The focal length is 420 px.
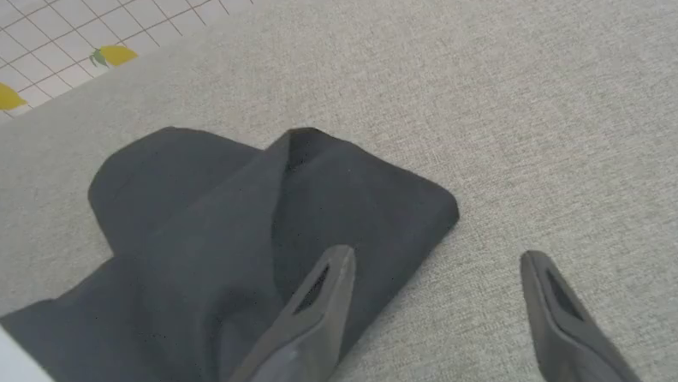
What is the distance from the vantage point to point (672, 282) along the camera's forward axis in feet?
0.37

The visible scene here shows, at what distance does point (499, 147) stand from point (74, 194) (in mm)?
225

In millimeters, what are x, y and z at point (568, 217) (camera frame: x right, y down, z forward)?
(82, 9, 139)

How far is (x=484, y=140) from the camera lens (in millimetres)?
172

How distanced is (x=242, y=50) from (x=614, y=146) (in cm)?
22.8

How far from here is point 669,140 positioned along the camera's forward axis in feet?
0.46

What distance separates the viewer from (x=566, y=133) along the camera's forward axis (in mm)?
159

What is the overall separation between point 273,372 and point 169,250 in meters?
0.10

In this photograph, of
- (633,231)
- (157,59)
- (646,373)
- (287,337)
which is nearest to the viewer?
(287,337)

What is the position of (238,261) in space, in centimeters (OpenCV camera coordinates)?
(-3.3, 2.4, 14.9)

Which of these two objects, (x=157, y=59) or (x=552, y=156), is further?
(x=157, y=59)

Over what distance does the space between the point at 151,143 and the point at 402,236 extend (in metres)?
0.14

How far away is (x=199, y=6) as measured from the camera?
0.82 m

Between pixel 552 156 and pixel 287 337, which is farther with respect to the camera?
pixel 552 156

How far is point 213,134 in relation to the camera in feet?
0.77

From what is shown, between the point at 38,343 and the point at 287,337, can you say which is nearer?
the point at 287,337

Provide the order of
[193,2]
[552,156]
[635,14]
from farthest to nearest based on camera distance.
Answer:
[193,2], [635,14], [552,156]

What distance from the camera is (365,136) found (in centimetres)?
19.7

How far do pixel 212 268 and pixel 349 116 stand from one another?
9.9 cm

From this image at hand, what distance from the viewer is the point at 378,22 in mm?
249

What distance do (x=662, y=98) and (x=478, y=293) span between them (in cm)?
11.1

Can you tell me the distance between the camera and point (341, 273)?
0.307ft

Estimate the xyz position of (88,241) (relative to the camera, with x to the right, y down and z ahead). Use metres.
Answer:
(-0.118, 0.025, 0.223)
